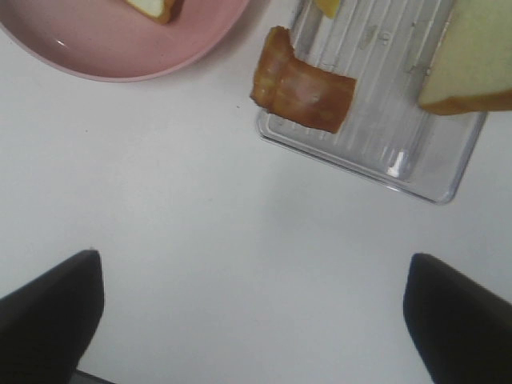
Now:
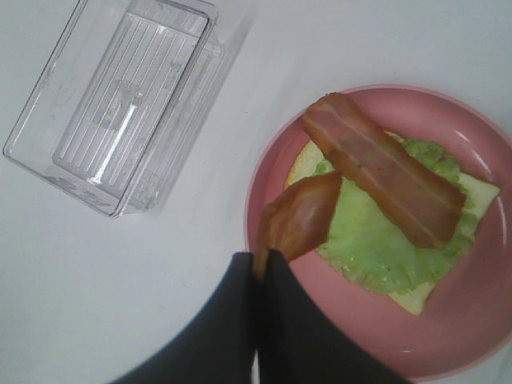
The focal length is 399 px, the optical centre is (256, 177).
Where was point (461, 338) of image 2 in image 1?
[209, 37]
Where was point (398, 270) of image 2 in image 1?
out of view
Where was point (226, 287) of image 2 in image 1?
on the gripper
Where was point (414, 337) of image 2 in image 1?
[170, 49]
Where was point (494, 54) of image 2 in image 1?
out of view
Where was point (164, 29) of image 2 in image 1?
out of view
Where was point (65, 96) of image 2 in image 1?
out of view
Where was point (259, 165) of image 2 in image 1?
out of view
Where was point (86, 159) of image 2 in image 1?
out of view
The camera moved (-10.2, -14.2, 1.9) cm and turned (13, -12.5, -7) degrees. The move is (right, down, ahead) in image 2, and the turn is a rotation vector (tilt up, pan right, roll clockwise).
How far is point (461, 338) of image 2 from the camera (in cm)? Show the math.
Same point in image 1: (209, 37)
Lens distortion: small
Corrected for the turn = (209, 37) rotated by (-13, 12.5, 7) degrees = (308, 133)
Shift in y = 133 − 338 = -205 px
Pixels from centre = 133 − 177 = -44 px
Depth = (focal length × move down − pixels from centre × move ahead) / shift = (399 × (-14.2) − (-44) × 1.9) / (-205) = (-5665.8 − (-83.6)) / (-205) = -5582.2 / (-205) = 27.2 cm
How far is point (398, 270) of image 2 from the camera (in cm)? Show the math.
Same point in image 1: out of view, so can't triangulate
Depth by eye ≈ 27.7 cm
